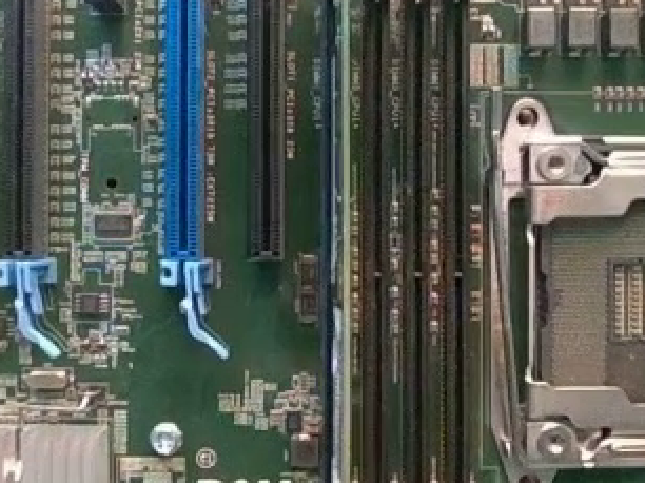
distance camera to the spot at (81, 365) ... 212 millimetres.
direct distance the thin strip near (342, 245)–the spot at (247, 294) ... 36 millimetres.
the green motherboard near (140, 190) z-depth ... 213 millimetres.
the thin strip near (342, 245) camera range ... 191 millimetres.
